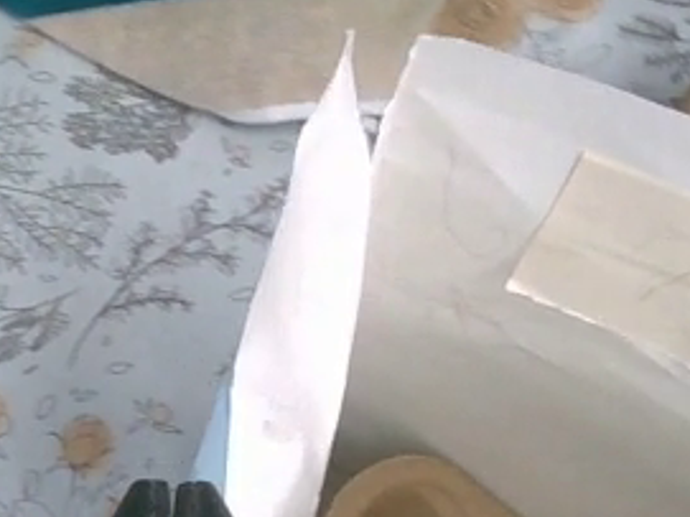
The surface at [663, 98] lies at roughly forty-eight centimetres from the camera.
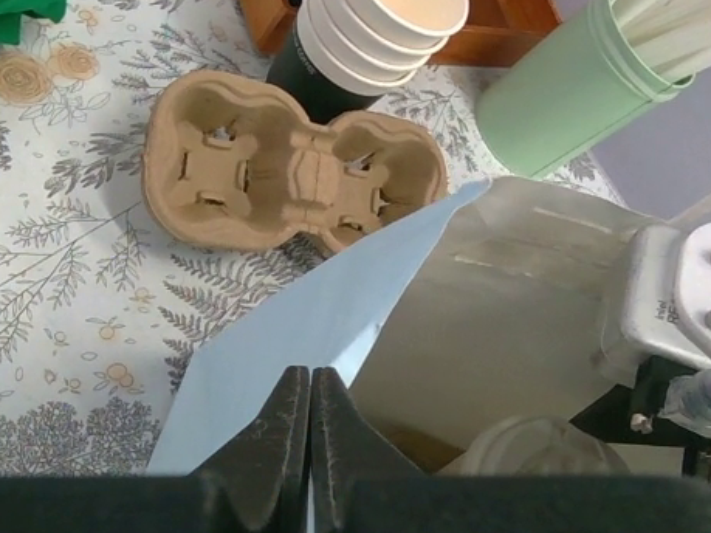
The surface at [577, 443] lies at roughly twenty-nine centimetres from the camera.
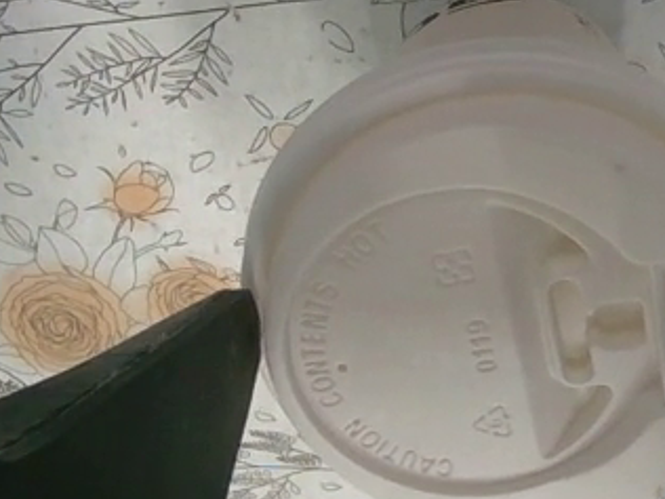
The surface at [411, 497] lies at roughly fifteen centimetres from the camera.
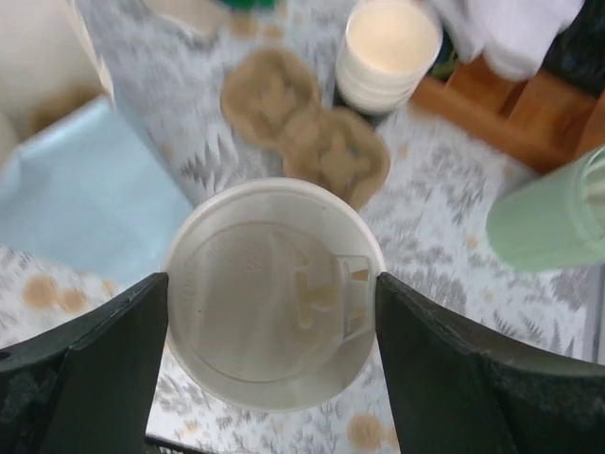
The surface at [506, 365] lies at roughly seven centimetres from the camera.
